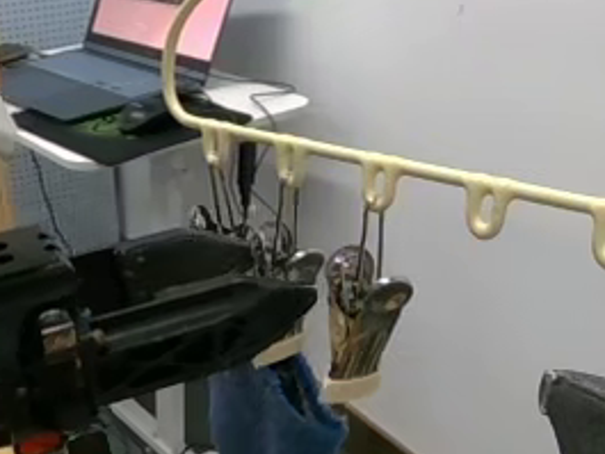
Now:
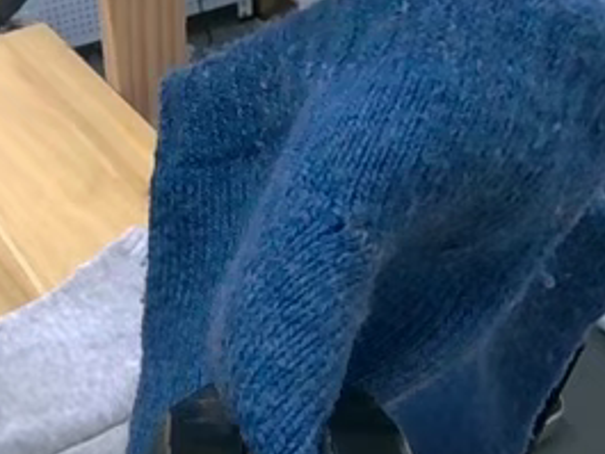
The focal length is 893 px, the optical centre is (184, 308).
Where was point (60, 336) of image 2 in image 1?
out of view
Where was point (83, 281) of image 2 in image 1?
out of view
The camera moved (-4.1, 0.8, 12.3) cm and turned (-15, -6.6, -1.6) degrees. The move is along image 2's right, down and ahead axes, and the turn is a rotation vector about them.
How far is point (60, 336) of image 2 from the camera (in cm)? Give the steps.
Same point in image 1: out of view, so can't triangulate
Estimated depth ≈ 35.7 cm
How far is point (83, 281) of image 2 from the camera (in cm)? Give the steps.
Same point in image 1: out of view, so can't triangulate
Estimated depth ≈ 38.0 cm
